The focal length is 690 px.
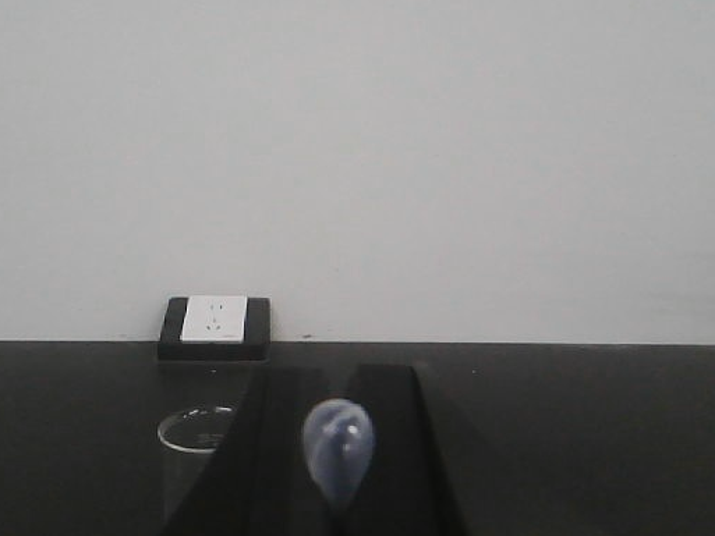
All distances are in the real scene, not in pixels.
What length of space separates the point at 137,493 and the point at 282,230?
46.9 cm

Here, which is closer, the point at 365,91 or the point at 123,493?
the point at 123,493

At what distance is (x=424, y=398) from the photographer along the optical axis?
11.2cm

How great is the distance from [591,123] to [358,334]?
1.484 feet

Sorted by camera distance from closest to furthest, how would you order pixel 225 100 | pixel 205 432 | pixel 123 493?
pixel 205 432 → pixel 123 493 → pixel 225 100

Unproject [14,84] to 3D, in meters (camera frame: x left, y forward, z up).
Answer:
(0.469, 0.923, 0.252)

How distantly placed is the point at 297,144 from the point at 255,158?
6.2cm

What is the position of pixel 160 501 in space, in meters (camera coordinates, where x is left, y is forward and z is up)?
(0.165, 0.586, -0.196)

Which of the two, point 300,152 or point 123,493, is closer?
point 123,493

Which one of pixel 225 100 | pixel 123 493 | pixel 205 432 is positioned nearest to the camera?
pixel 205 432

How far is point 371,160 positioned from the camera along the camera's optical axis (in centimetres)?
97.2

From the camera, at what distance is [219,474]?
0.306ft

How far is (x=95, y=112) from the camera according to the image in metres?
0.937

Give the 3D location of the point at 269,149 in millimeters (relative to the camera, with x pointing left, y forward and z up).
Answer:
(124, 961, 167)

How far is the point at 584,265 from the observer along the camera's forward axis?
3.365 ft

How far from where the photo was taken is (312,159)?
967mm

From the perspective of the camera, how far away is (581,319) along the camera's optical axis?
1045 mm

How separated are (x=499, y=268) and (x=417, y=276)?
121 millimetres

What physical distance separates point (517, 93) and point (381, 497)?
0.941m

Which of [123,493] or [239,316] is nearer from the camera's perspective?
[123,493]

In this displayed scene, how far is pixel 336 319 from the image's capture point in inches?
40.38

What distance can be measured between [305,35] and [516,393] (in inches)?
21.47

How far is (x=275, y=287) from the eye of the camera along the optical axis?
100.9 centimetres
